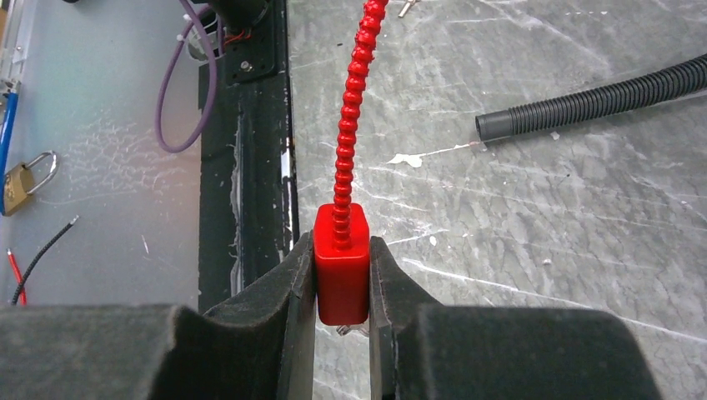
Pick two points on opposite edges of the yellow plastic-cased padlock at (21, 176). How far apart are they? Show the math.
True size ≈ 4.9 cm
Endpoints: (13, 168), (36, 190)
Apparent size = √((36 - 13)² + (190 - 168)²) = 32 px
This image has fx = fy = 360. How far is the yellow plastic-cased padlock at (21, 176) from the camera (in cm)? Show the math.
Distance from the camera = focal length · true size / apparent size = 360 · 4.9 / 32 = 55.1 cm
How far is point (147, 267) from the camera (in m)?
0.425
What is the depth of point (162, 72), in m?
0.501
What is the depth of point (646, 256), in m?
0.276
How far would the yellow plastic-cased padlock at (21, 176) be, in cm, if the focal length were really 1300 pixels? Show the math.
Distance from the camera = focal length · true size / apparent size = 1300 · 4.9 / 32 = 199.1 cm
